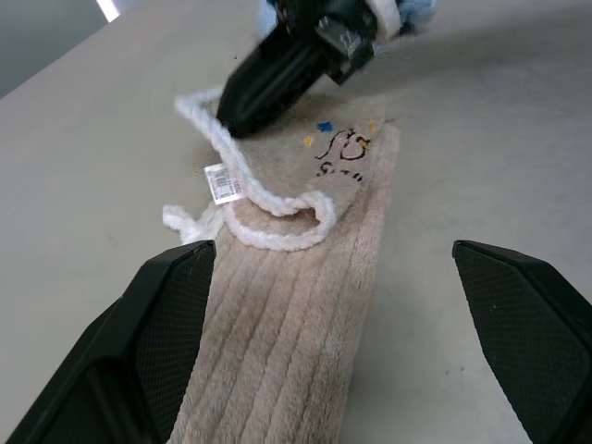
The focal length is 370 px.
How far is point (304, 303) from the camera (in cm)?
18.1
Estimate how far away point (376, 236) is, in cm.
20.2
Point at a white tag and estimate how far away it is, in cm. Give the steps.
Location: (223, 181)
Edges: (216, 164), (229, 201)
Apparent size = √((229 - 216)² + (201 - 164)²) = 39 px
Physical size ≈ 2.5 cm
Distance = focal length × physical size / apparent size = 370 × 2.5 / 39 = 23.7 cm
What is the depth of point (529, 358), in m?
0.07
